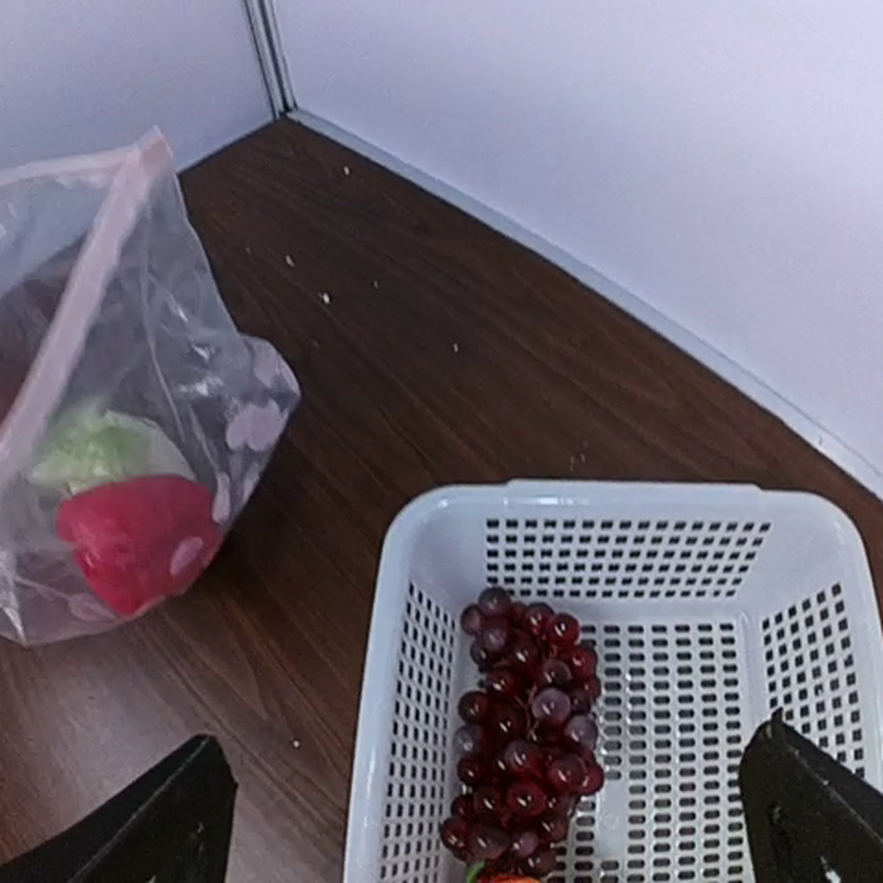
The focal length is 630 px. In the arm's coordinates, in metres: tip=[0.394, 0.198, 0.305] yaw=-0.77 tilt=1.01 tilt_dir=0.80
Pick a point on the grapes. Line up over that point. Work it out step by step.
Grapes: at (523, 707)
Going straight down, the gripper lands at: (488, 799)
Gap right in the image ≈ 0.020 m
Gap up in the image ≈ 0.053 m
Image right, in the arm's axes = (cos(yaw), sin(yaw)) = (cos(-0.77), sin(-0.77)) = (0.718, -0.696)
Image up, in the arm's axes = (-sin(yaw), cos(yaw)) = (0.696, 0.718)
Move = gap right × image right + gap up × image up = 0.020 × (0.718, -0.696) + 0.053 × (0.696, 0.718) = (0.051, 0.024) m
Goal = tip + move = (0.394, 0.198) + (0.051, 0.024) = (0.445, 0.222) m
Distance to move = √(0.051² + 0.024²) = 0.056 m
Lined up to begin with (within 0.02 m)? 0.056 ≥ 0.02, so no
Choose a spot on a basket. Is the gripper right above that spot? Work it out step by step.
Basket: at (615, 503)
Going straight down, the gripper lands at: (488, 799)
Gap right in the image ≈ 0.068 m
Gap up in the image ≈ 0.145 m
Image right, in the arm's axes = (cos(yaw), sin(yaw)) = (cos(-0.77), sin(-0.77)) = (0.718, -0.696)
Image up, in the arm's axes = (-sin(yaw), cos(yaw)) = (0.696, 0.718)
Move = gap right × image right + gap up × image up = 0.068 × (0.718, -0.696) + 0.145 × (0.696, 0.718) = (0.150, 0.057) m
Goal = tip + move = (0.394, 0.198) + (0.150, 0.057) = (0.544, 0.255) m
Distance to move = √(0.150² + 0.057²) = 0.160 m
Lined up (within 0.02 m)? 0.160 ≥ 0.02, so no
